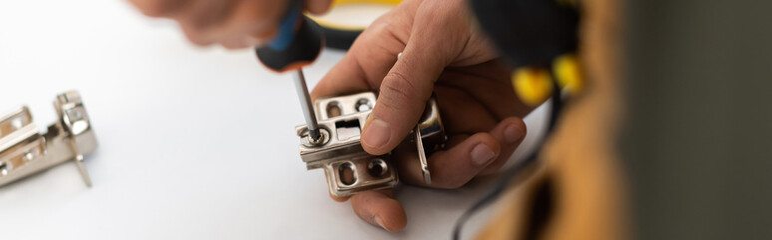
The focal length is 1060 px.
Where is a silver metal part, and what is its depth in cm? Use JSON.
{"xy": [349, 148], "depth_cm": 52.2}
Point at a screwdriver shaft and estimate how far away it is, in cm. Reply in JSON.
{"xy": [306, 104], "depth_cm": 48.5}
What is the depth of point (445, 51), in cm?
55.0
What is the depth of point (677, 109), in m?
0.32
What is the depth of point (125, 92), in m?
0.62
